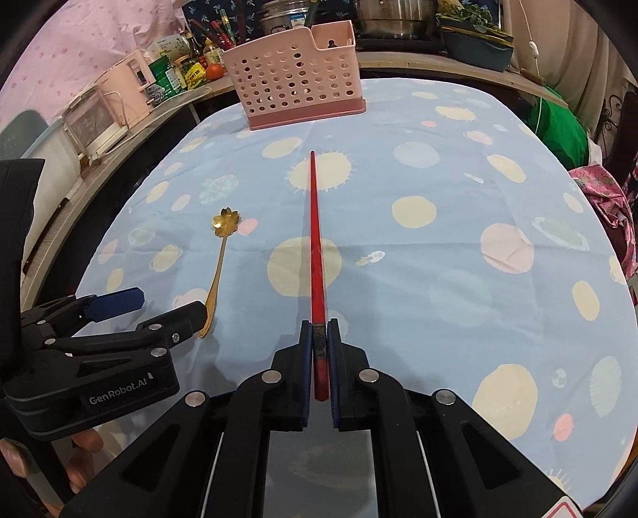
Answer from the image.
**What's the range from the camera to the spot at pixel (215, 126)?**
Close to 41.1 centimeters.

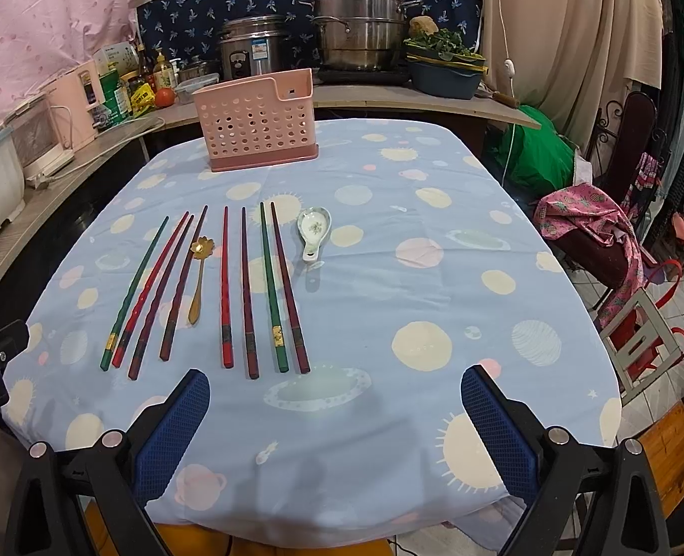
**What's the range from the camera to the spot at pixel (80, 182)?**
Close to 42.6 centimeters.

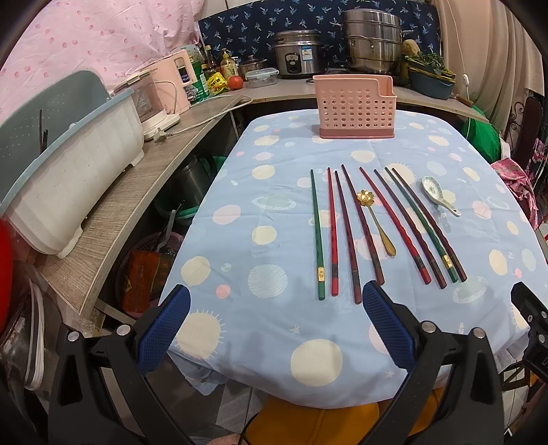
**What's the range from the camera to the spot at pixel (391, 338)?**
Close to 7.2 centimeters.

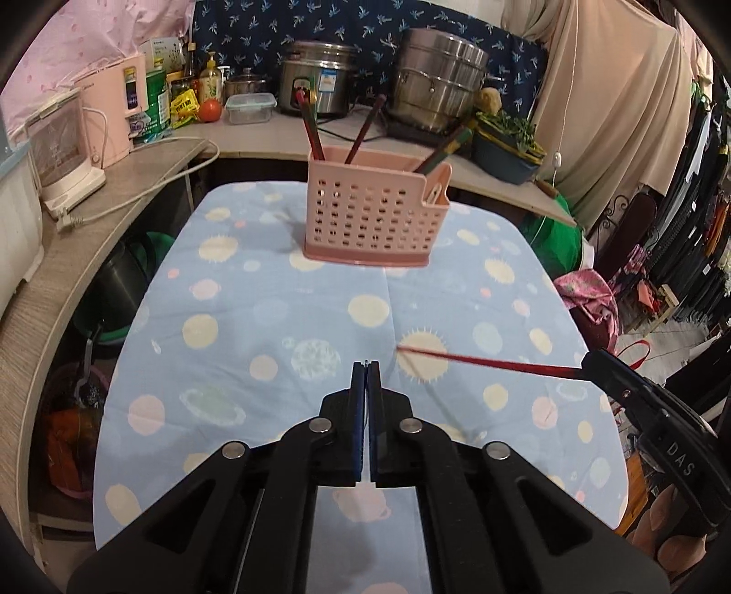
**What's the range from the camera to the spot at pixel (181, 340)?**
Close to 26.6 centimeters.

